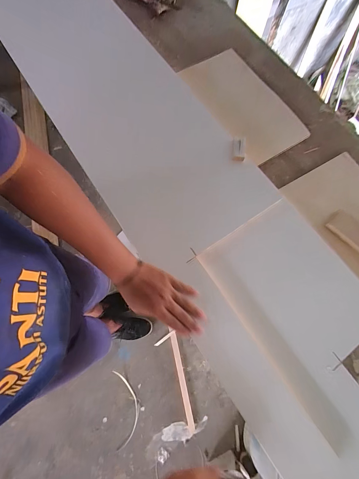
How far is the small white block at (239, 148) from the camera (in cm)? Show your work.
Edges: (239, 138), (238, 161)
Real span ~ 5.1 cm
Span in pixels = sqrt((239 - 238)**2 + (161 - 138)**2) = 23 px
Focal length ~ 240 px
Distance = focal length * real span / span in pixels = 240 * 5.1 / 23 = 53.2 cm
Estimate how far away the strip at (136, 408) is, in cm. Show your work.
Edges: (114, 370), (119, 450)
Real span ~ 37.4 cm
Span in pixels = sqrt((119 - 114)**2 + (450 - 370)**2) = 80 px
Distance = focal length * real span / span in pixels = 240 * 37.4 / 80 = 112.2 cm
